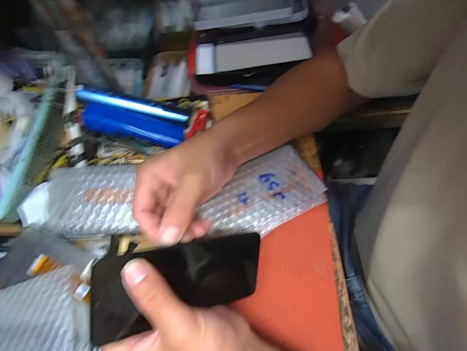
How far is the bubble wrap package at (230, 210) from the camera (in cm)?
32.6
